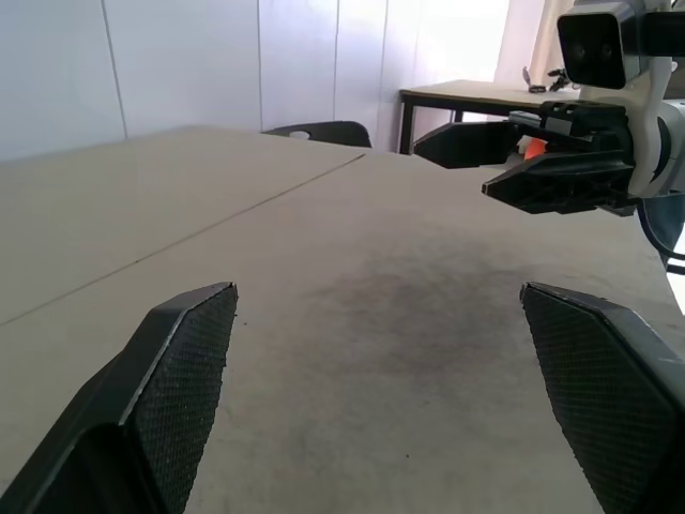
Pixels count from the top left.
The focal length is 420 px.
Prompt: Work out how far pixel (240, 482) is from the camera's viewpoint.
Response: The camera is 16.8cm from pixel (240, 482).

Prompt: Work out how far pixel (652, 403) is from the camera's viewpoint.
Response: The camera is 6.1cm from pixel (652, 403).

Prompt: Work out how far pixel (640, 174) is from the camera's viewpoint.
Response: The camera is 22.9cm from pixel (640, 174).

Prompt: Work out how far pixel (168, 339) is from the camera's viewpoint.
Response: The camera is 6.9cm from pixel (168, 339).

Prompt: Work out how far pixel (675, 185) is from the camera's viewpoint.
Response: The camera is 24.6cm from pixel (675, 185).

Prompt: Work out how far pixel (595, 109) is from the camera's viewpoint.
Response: The camera is 23.3cm from pixel (595, 109).

